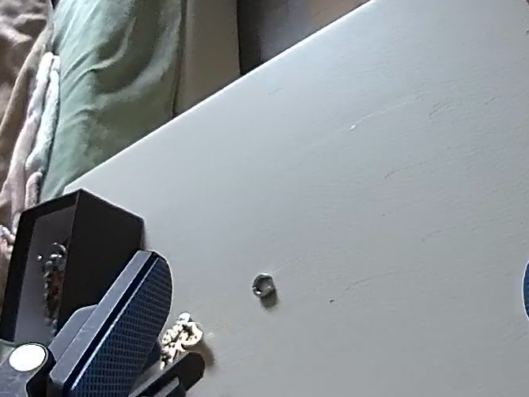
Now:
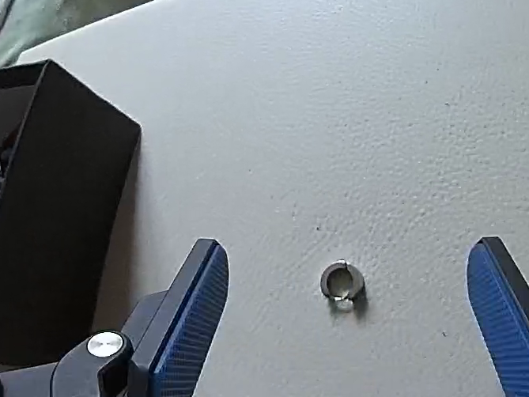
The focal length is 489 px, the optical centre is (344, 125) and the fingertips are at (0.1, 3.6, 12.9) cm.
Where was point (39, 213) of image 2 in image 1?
[90, 292]
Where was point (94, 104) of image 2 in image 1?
[112, 211]
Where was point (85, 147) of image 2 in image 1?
[110, 240]
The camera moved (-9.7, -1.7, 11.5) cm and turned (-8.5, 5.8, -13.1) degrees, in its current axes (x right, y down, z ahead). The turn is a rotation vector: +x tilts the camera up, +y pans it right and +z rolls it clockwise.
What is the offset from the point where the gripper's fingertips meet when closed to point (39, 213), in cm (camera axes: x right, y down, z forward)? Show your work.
In image 1: (90, 292)
Lens distortion: too large to triangulate
Estimated depth: about 15.1 cm
Right of the camera: about -11.1 cm
Down from the camera: about 3.2 cm
From the fingertips = (right, down, depth) - fingertips = (-11.1, 3.2, 15.1) - (0.1, 3.6, 12.9) = (-11.2, -0.4, 2.2) cm
Would the fingertips close on that exact spot? no
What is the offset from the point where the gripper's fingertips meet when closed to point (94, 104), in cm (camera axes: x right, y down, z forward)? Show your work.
In image 1: (112, 211)
Lens distortion: too large to triangulate
Estimated depth: about 18.1 cm
Right of the camera: about -10.2 cm
Down from the camera: about -0.9 cm
From the fingertips = (right, down, depth) - fingertips = (-10.2, -0.9, 18.1) - (0.1, 3.6, 12.9) = (-10.3, -4.5, 5.2) cm
Would the fingertips close on that exact spot? no
